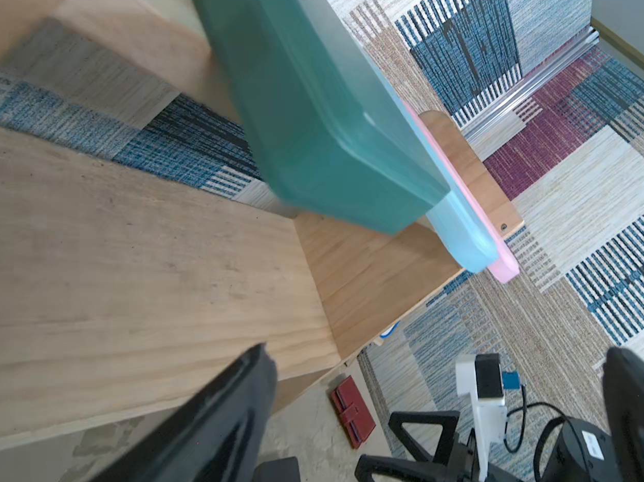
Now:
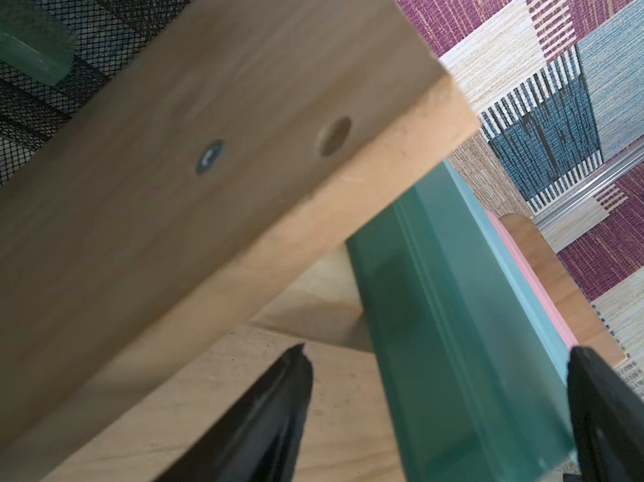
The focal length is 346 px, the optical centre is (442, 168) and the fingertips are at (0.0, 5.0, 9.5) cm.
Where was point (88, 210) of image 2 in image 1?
out of view
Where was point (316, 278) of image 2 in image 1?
out of view
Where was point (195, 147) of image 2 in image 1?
out of view
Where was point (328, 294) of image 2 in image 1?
[156, 8]
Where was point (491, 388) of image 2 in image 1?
[329, 74]
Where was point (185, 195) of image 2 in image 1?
out of view
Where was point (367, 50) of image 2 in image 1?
out of view
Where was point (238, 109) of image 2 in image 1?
out of view
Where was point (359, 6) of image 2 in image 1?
out of view
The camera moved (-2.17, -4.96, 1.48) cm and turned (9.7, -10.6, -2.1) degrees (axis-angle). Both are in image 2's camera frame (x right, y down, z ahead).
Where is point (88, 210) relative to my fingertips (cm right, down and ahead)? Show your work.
In image 1: out of view, so can't triangulate
Depth by eye ≈ 11.5 cm
Right of the camera = (x − centre x) × depth / focal length = (88 − 442) × 11.5 / 346 = -11.8 cm
Down from the camera = (y − centre y) × depth / focal length = (210 − 168) × 11.5 / 346 = 1.4 cm
From the fingertips = (right, down, depth) − fingertips = (-11.8, 1.4, 11.5) − (0.0, 5.0, 9.5) = (-11.8, -3.6, 2.0) cm
Between the fingers? no
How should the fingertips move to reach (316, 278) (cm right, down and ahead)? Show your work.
In image 1: out of view, so can't triangulate
Depth by eye ≈ 8.1 cm
Right of the camera ≈ -3.0 cm
Down from the camera ≈ 2.4 cm
From the fingertips = (right, down, depth) − fingertips = (-3.0, 2.4, 8.1) − (0.0, 5.0, 9.5) = (-3.0, -2.6, -1.4) cm
Between the fingers? no
